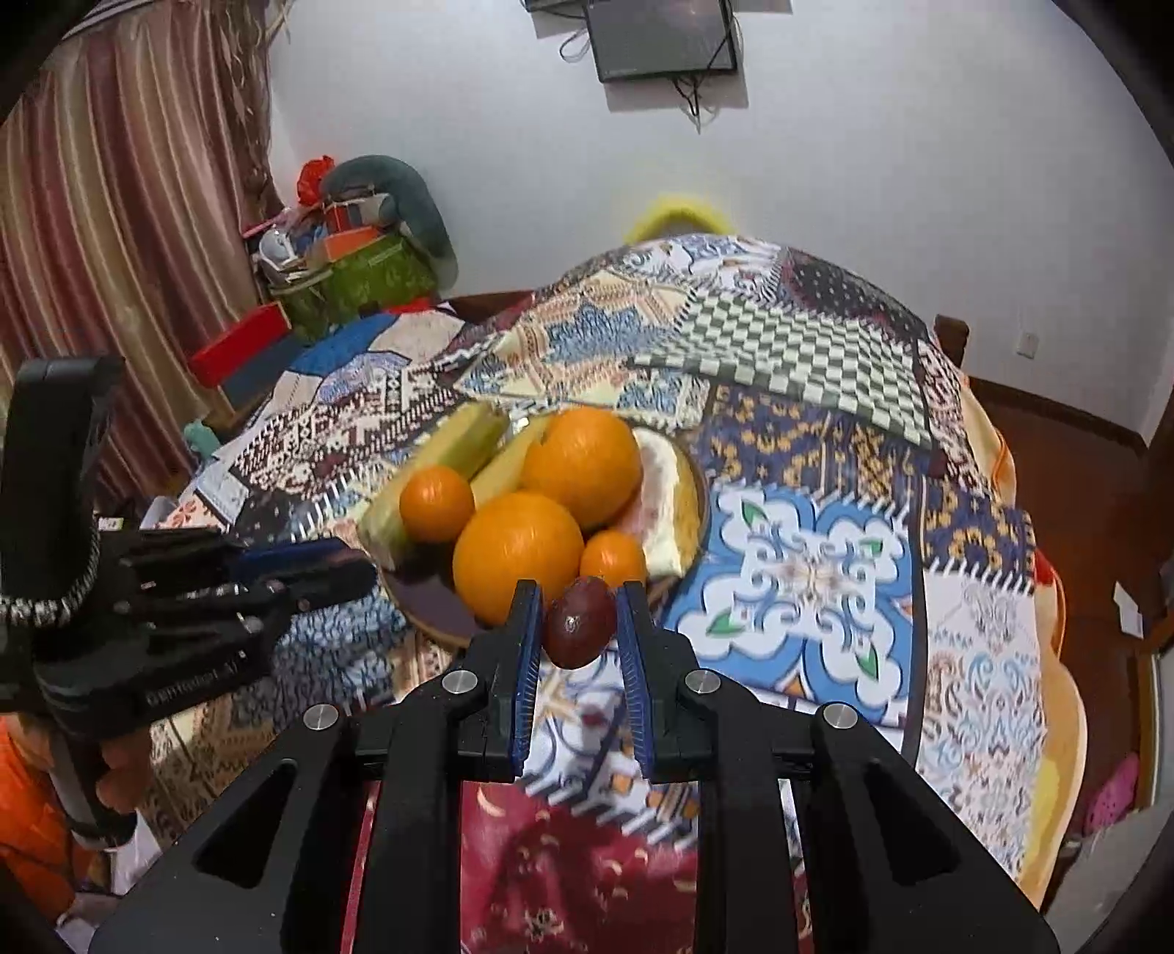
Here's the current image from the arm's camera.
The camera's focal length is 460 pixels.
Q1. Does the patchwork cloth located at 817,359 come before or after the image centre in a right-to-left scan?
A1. Before.

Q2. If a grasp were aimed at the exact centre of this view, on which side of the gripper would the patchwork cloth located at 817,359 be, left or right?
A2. Right.

